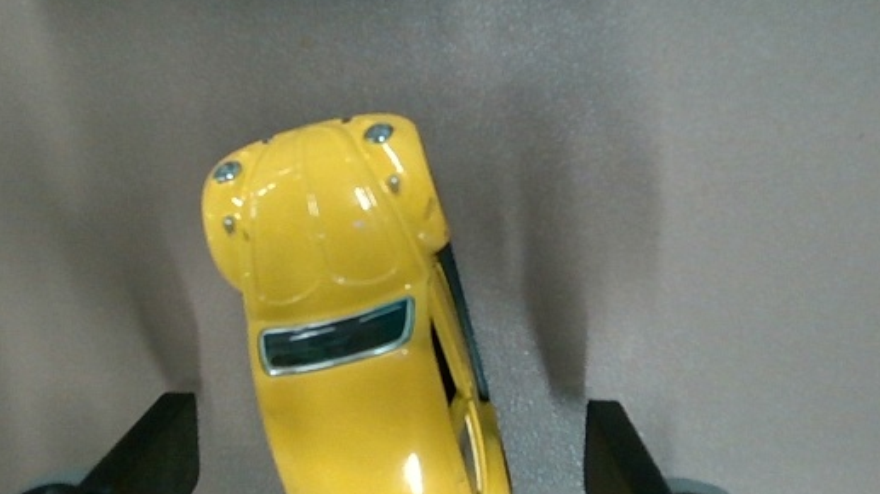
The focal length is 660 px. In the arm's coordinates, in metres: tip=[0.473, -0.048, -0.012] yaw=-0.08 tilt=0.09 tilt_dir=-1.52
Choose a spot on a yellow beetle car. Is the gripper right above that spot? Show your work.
Yellow beetle car: pixel (324, 222)
Spot straight below the gripper: (392, 435)
Error right in the image ~ -0.008 m
Error up in the image ~ 0.064 m
Image right, in the arm's axes = (cos(yaw), sin(yaw)) = (cos(-0.08), sin(-0.08)) = (0.997, -0.080)
Image up, in the arm's axes = (-sin(yaw), cos(yaw)) = (0.080, 0.997)
Move = error right * image right + error up * image up = -0.008 * (0.997, -0.080) + 0.064 * (0.080, 0.997) = (-0.003, 0.064) m
New position = tip + move = (0.473, -0.048) + (-0.003, 0.064) = (0.470, 0.016) m
Distance to move = sqrt((-0.003)**2 + 0.064**2) = 0.064 m
Lined up (within 0.02 m)? 0.064 >= 0.02, so no
